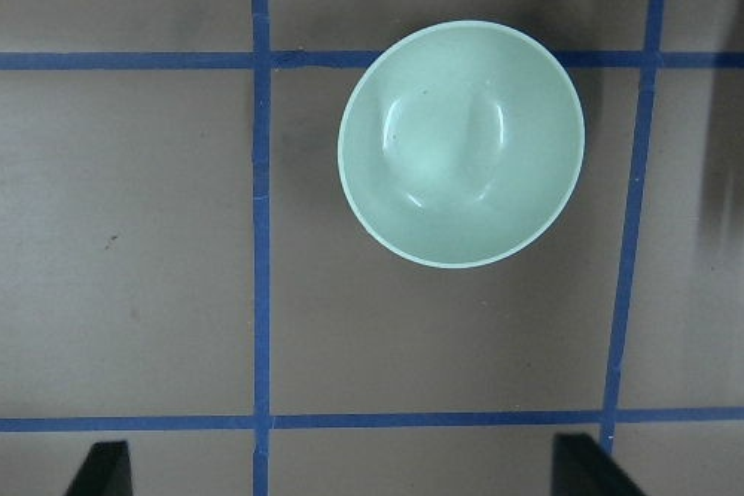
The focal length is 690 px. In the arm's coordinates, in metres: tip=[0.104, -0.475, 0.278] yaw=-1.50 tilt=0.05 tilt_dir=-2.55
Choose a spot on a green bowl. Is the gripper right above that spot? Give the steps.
Green bowl: pixel (463, 127)
Where the gripper would land: (295, 227)
Offset right in the picture: about 0.104 m
Offset up in the picture: about 0.061 m
Picture right, in the arm's axes = (cos(yaw), sin(yaw)) = (cos(-1.50), sin(-1.50)) = (0.071, -0.997)
Picture up, in the arm's axes = (-sin(yaw), cos(yaw)) = (0.997, 0.071)
Move = offset right * picture right + offset up * picture up = 0.104 * (0.071, -0.997) + 0.061 * (0.997, 0.071) = (0.068, -0.099) m
Goal = tip + move = (0.104, -0.475) + (0.068, -0.099) = (0.172, -0.574) m
Distance to move = sqrt(0.068^2 + (-0.099)^2) = 0.120 m
Lined up (within 0.02 m)? 0.120 >= 0.02, so no
